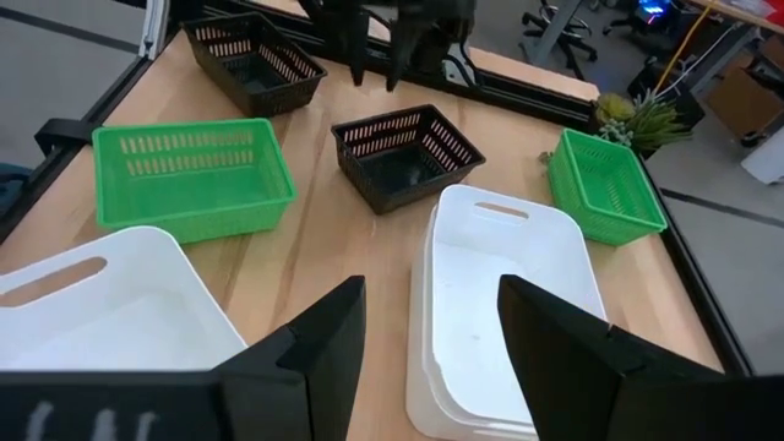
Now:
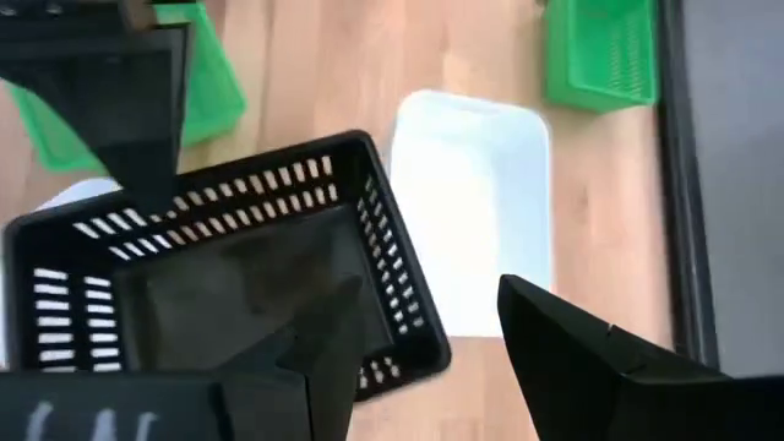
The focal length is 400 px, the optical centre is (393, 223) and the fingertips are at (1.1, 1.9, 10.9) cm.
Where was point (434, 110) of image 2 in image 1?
[469, 207]
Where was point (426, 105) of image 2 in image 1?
[462, 200]
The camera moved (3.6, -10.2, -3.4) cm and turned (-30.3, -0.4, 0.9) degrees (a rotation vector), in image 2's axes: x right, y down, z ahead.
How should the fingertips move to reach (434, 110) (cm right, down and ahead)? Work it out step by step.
Match in image 1: (469, 207)
Lens distortion: small
With the camera's turn undone = (469, 207) rotated by (30.3, 0.4, -0.9) degrees = (484, -35)
Shift in y = -35 - 110 = -145 px
Pixels from centre = -35 - 223 = -258 px
Depth = (focal length × move down - pixels from centre × move ahead) / shift = (400 × (-10.2) - (-258) × (-3.4)) / (-145) = (-4080 - 877.2) / (-145) = -4957.2 / (-145) = 34.2 cm
Right of the camera = (x - centre x) × depth / focal length = (434 - 393) × 34.2 / 400 = 3.5 cm
Down from the camera = (y - centre y) × depth / focal length = (110 - 223) × 34.2 / 400 = -9.7 cm
Offset = (right, down, depth) - fingertips = (3.5, -9.7, 34.2) - (1.1, 1.9, 10.9) = (2.4, -11.6, 23.3) cm
Would the fingertips close on that exact spot? no
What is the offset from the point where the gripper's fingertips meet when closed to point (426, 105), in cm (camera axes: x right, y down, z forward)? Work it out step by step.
Match in image 1: (462, 200)
Lens distortion: small
With the camera's turn undone = (462, 200) rotated by (30.3, 0.4, -0.9) degrees = (477, -44)
Shift in y = -44 - 105 = -149 px
Pixels from centre = -44 - 223 = -267 px
Depth = (focal length × move down - pixels from centre × move ahead) / shift = (400 × (-10.2) - (-267) × (-3.4)) / (-149) = (-4080 - 907.8) / (-149) = -4987.8 / (-149) = 33.5 cm
Right of the camera = (x - centre x) × depth / focal length = (426 - 393) × 33.5 / 400 = 2.8 cm
Down from the camera = (y - centre y) × depth / focal length = (105 - 223) × 33.5 / 400 = -9.9 cm
Offset = (right, down, depth) - fingertips = (2.8, -9.9, 33.5) - (1.1, 1.9, 10.9) = (1.7, -11.8, 22.6) cm
Would the fingertips close on that exact spot? no
